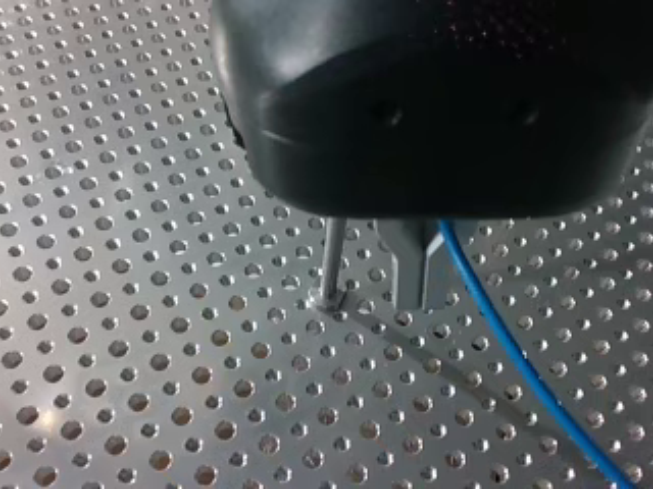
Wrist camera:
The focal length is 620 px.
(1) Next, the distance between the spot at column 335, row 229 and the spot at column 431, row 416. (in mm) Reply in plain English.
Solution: It's about 99 millimeters.
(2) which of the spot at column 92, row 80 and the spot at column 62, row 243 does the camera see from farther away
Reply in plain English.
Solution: The spot at column 92, row 80 is further away.
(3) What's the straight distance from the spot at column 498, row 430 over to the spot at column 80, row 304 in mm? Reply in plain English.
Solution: The distance is about 206 millimeters.
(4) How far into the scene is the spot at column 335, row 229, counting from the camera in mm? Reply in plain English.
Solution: 261 millimeters from the camera.
